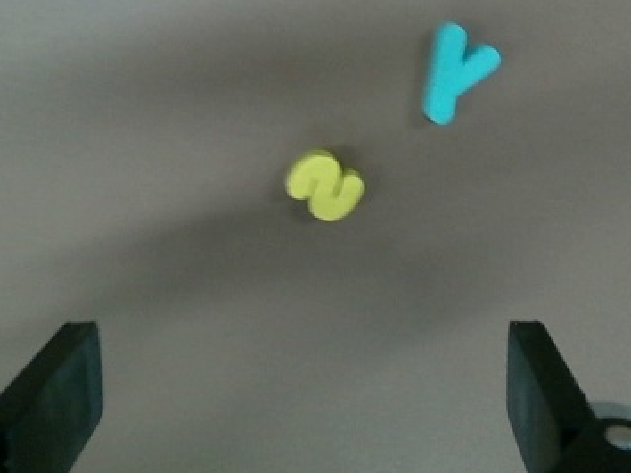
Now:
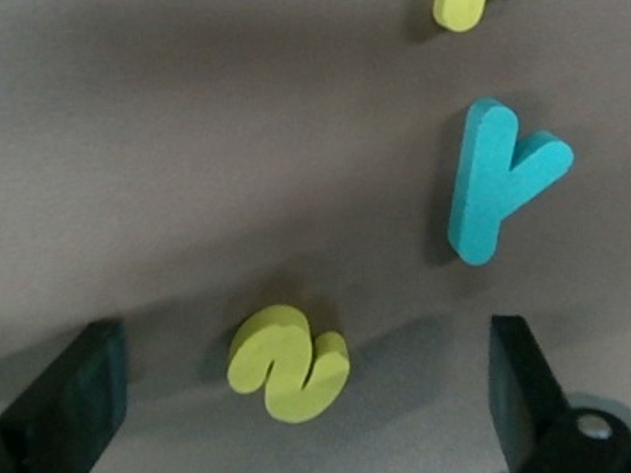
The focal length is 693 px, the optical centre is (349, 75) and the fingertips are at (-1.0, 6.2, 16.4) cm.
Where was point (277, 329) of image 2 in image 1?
[318, 159]
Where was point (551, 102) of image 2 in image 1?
[488, 25]
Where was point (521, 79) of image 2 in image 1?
[469, 10]
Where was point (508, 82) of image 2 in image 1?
[461, 11]
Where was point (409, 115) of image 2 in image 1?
[401, 30]
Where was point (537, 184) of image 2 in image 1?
[478, 74]
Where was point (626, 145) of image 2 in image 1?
[535, 55]
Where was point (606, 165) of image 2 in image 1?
[523, 67]
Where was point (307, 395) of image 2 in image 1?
[337, 203]
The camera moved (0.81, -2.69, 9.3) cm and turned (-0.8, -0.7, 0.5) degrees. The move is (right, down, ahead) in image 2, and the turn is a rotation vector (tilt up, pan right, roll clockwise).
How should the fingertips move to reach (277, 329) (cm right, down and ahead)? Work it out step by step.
In image 1: (318, 159)
Lens distortion: small
Without the rotation = (318, 159) rotated by (0.8, 0.7, -0.5) degrees = (327, 149)
Disparity in y = 149 - 329 = -180 px
Pixels from centre = 149 - 75 = 74 px
Depth = (focal length · move down - pixels from centre · move ahead) / disparity = (693 · (-2.69) - 74 · 9.3) / (-180) = (-1864.17 - 688.2) / (-180) = -2552.37 / (-180) = 14.2 cm
Right of the camera = (x - centre x) · depth / focal length = (277 - 349) · 14.2 / 693 = -1.5 cm
Down from the camera = (y - centre y) · depth / focal length = (329 - 75) · 14.2 / 693 = 5.2 cm
From the fingertips = (right, down, depth) - fingertips = (-1.5, 5.2, 14.2) - (-1.0, 6.2, 16.4) = (-0.5, -1.0, -2.2) cm
Between the fingers? maybe
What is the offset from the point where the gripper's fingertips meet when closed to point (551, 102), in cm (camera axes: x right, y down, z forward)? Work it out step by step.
In image 1: (488, 25)
Lens distortion: small
Without the rotation = (488, 25) rotated by (0.8, 0.7, -0.5) degrees = (497, 14)
Disparity in y = 14 - 102 = -88 px
Pixels from centre = 14 - 75 = -61 px
Depth = (focal length · move down - pixels from centre · move ahead) / disparity = (693 · (-2.69) - (-61) · 9.3) / (-88) = (-1864.17 - (-567.3)) / (-88) = -1296.87 / (-88) = 14.7 cm
Right of the camera = (x - centre x) · depth / focal length = (551 - 349) · 14.7 / 693 = 4.3 cm
Down from the camera = (y - centre y) · depth / focal length = (102 - 75) · 14.7 / 693 = 0.6 cm
From the fingertips = (right, down, depth) - fingertips = (4.3, 0.6, 14.7) - (-1.0, 6.2, 16.4) = (5.3, -5.6, -1.7) cm
Between the fingers? no
